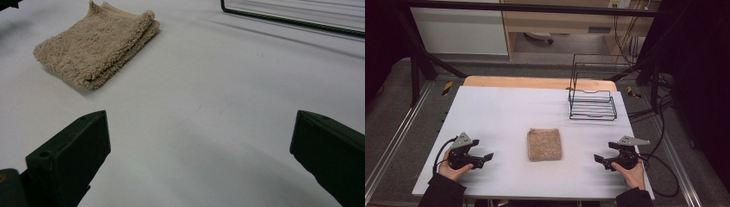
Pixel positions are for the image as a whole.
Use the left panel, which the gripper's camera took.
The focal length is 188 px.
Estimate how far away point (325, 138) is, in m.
0.070
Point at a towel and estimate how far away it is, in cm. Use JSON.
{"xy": [96, 46], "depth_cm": 22.9}
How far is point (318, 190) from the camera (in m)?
0.106
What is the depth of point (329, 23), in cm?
18.5
